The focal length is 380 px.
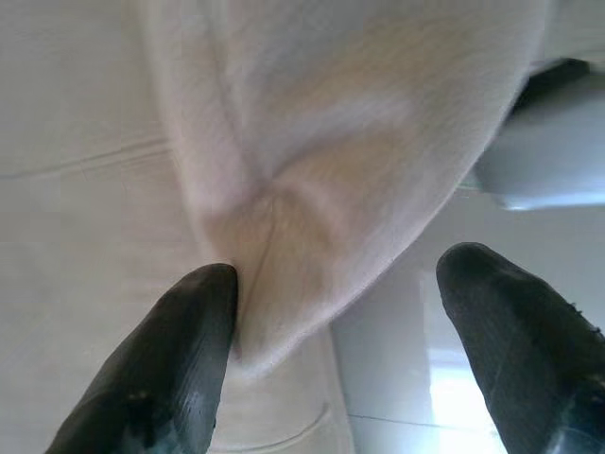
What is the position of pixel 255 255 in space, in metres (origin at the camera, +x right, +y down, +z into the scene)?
(-0.011, 0.007, 0.093)

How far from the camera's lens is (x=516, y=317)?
0.070 metres

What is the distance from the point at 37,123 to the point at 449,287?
267mm

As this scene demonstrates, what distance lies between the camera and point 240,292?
0.294 ft

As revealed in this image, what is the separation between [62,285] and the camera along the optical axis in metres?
0.293

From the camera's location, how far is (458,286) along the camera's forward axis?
0.090 m

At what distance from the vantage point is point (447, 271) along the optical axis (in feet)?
0.314

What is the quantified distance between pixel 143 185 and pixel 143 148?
3.0 cm

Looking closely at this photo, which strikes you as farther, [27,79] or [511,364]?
[27,79]

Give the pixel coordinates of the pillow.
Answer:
(331, 142)

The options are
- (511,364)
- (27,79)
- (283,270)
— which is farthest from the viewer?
(27,79)

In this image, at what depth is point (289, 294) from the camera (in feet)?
0.295

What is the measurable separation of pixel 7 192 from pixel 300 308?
293 mm

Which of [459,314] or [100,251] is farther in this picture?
[100,251]

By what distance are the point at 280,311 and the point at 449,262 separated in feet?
0.148

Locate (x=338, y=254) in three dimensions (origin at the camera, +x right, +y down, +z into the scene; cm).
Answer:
(0.8, 0.6, 8.7)

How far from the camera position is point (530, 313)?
0.068m

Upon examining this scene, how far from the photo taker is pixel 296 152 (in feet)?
0.290
